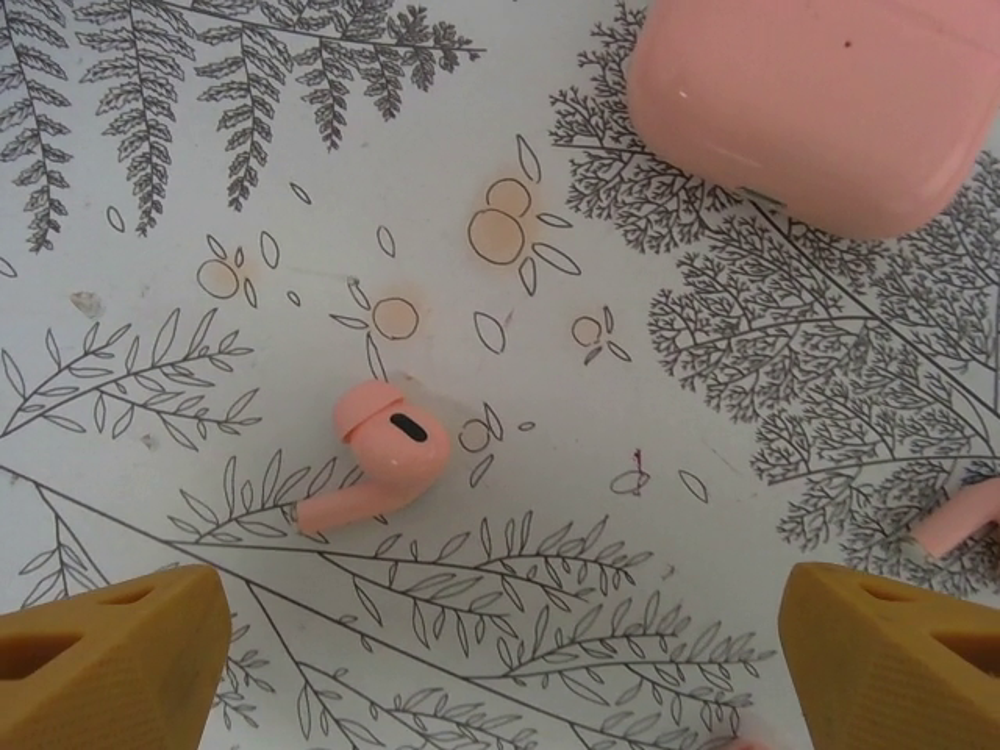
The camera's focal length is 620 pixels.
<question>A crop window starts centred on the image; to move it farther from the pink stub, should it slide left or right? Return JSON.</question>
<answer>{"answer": "left"}</answer>
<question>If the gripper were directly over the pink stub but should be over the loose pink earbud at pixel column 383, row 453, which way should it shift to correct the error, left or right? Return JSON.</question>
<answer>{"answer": "left"}</answer>
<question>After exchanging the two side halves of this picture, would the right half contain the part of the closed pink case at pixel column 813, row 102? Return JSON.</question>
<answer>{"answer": "no"}</answer>
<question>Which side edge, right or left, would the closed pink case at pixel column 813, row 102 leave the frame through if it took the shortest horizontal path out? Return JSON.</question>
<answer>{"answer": "right"}</answer>
